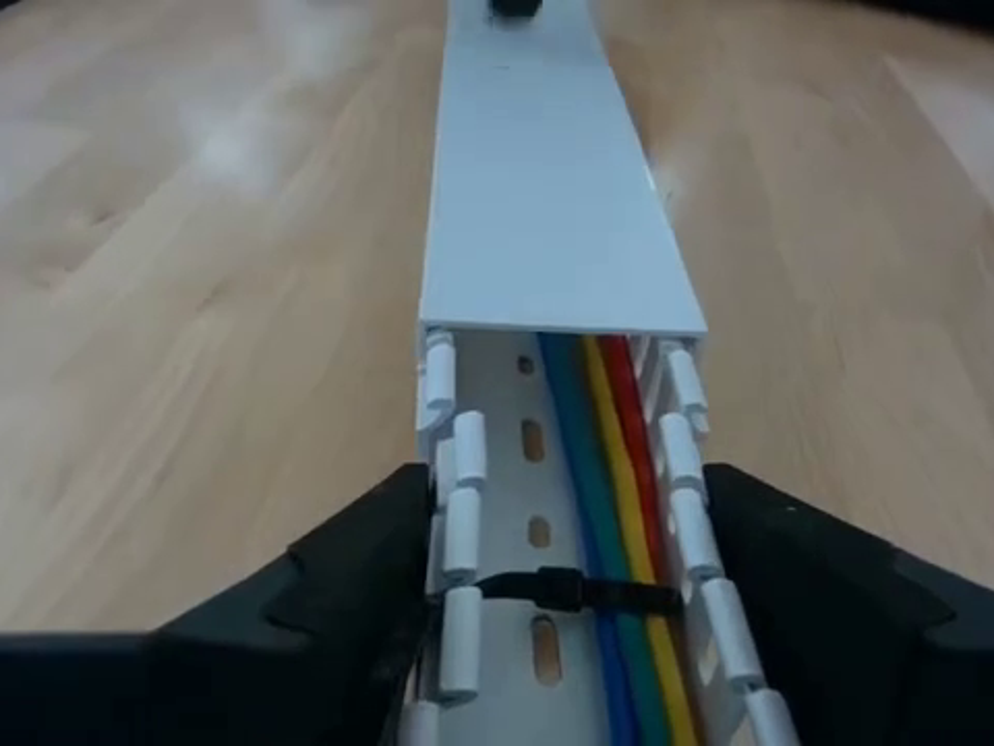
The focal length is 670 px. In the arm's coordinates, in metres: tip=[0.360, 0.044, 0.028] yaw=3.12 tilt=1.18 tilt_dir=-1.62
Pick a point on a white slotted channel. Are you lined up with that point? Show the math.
White slotted channel: at (450, 498)
Spot straight below the gripper: (564, 562)
Offset right in the image ≈ -0.020 m
Offset up in the image ≈ -0.009 m (as if seen from straight overhead; perspective puts the point's pixel above the landing spot)
Image right, in the arm's axes = (cos(yaw), sin(yaw)) = (cos(3.12), sin(3.12)) = (-1.000, 0.022)
Image up, in the arm's axes = (-sin(yaw), cos(yaw)) = (-0.022, -1.000)
Move = offset right × image right + offset up × image up = -0.020 × (-1.000, 0.022) + (-0.009) × (-0.022, -1.000) = (0.020, 0.009) m
Target = tip + move = (0.360, 0.044) + (0.020, 0.009) = (0.380, 0.053) m
Distance to move = √(0.020² + 0.009²) = 0.022 m
Lined up (within 0.02 m)? 0.022 ≥ 0.02, so no
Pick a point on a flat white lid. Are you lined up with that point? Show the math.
Flat white lid: at (547, 177)
Spot straight below the gripper: (564, 562)
Offset right in the image ≈ -0.004 m
Offset up in the image ≈ 0.077 m
Image right, in the arm's axes = (cos(yaw), sin(yaw)) = (cos(3.12), sin(3.12)) = (-1.000, 0.022)
Image up, in the arm's axes = (-sin(yaw), cos(yaw)) = (-0.022, -1.000)
Move = offset right × image right + offset up × image up = -0.004 × (-1.000, 0.022) + 0.077 × (-0.022, -1.000) = (0.002, -0.077) m
Target = tip + move = (0.360, 0.044) + (0.002, -0.077) = (0.362, -0.033) m
Distance to move = √(0.002² + (-0.077)²) = 0.077 m
Lined up (within 0.02 m)? 0.077 ≥ 0.02, so no
